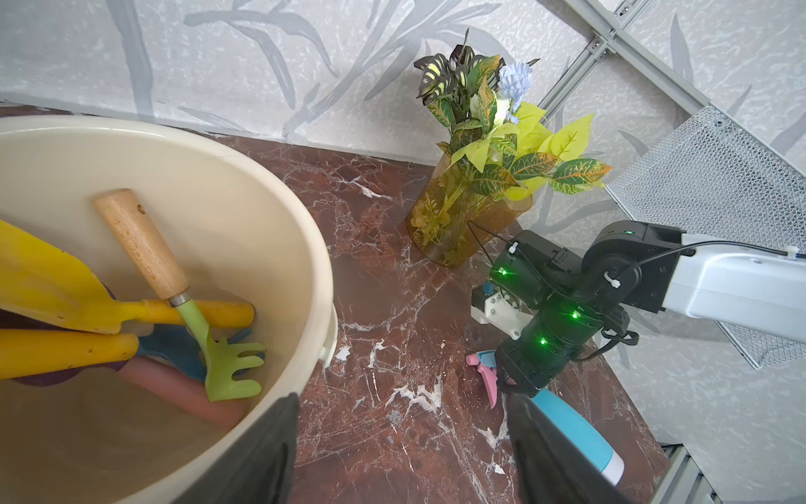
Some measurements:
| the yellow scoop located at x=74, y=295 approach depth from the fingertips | 8.7 centimeters |
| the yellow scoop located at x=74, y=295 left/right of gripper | Left |
